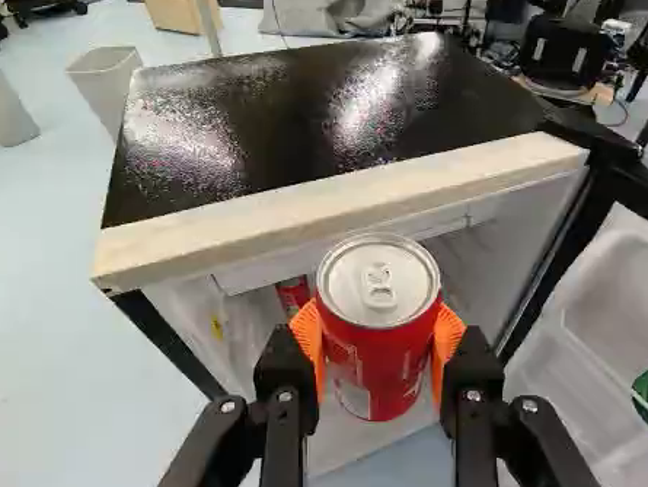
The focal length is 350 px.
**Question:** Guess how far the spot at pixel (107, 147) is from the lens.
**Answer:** About 202.7 centimeters.

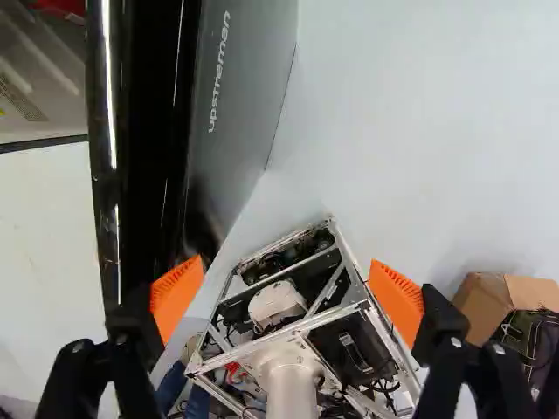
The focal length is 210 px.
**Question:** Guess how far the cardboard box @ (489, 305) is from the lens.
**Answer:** About 95.5 centimeters.

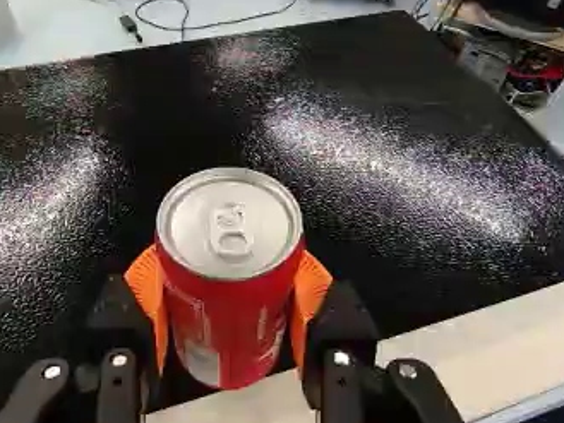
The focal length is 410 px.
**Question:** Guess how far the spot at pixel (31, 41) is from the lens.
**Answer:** About 171.6 centimeters.

